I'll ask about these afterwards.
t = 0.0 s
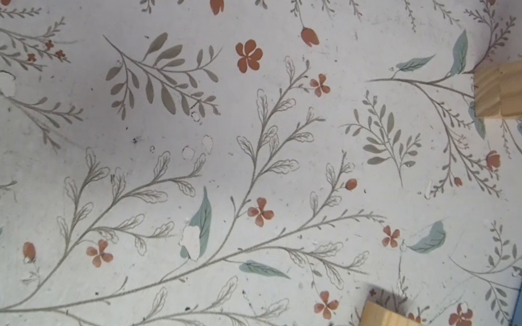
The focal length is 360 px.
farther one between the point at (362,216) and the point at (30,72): the point at (362,216)
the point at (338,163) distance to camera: 0.23 meters
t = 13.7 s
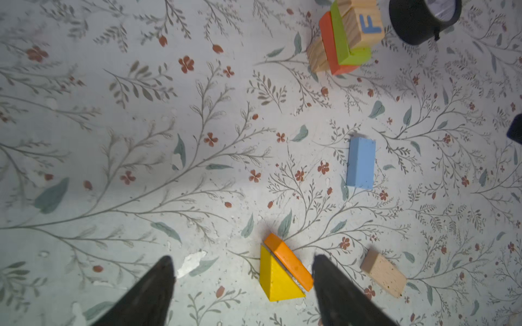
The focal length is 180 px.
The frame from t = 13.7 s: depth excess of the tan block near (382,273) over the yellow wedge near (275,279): 0.05 meters
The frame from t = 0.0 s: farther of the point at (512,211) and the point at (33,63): the point at (512,211)
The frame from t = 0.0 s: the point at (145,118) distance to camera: 0.17 meters
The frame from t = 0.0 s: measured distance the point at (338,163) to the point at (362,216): 0.03 meters
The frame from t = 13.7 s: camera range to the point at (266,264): 0.19 meters
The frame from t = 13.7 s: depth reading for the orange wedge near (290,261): 0.19 meters
